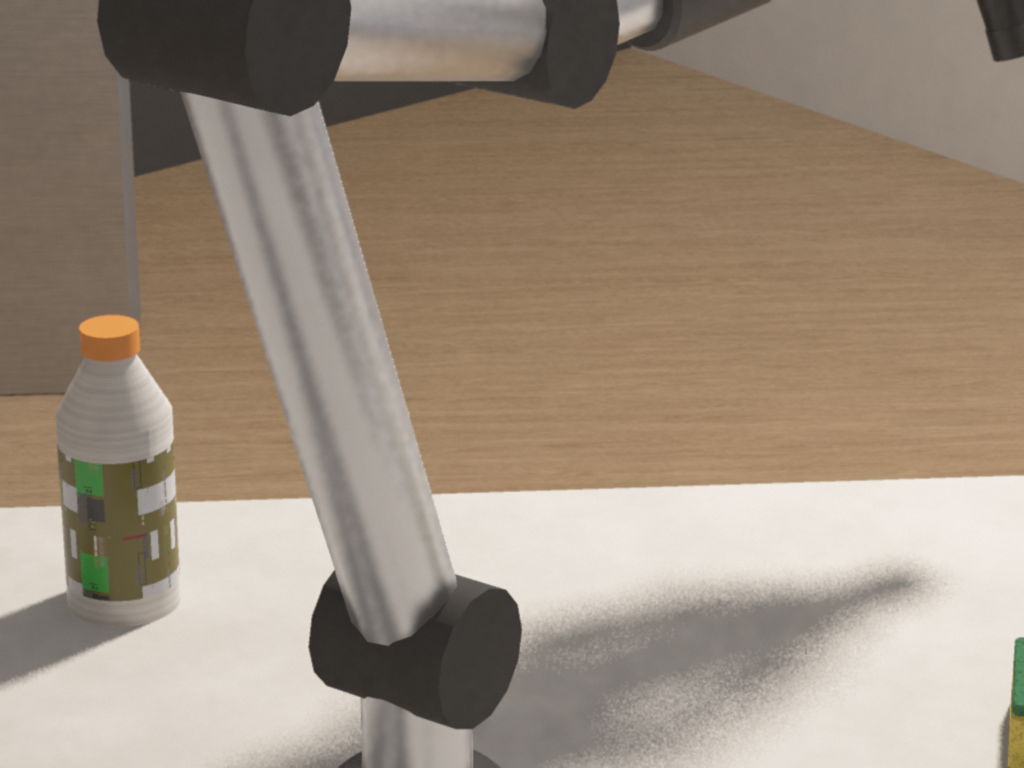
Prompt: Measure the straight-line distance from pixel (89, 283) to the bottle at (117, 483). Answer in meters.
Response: 2.28 metres

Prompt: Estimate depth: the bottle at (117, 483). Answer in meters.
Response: 1.63 metres

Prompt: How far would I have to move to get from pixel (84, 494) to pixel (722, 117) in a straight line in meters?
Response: 3.35 metres

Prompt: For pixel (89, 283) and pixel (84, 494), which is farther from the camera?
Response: pixel (89, 283)

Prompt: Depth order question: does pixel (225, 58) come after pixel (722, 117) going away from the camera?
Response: no

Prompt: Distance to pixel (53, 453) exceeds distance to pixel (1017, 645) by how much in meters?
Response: 2.21 metres

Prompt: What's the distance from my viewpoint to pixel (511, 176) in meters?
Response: 4.66 metres

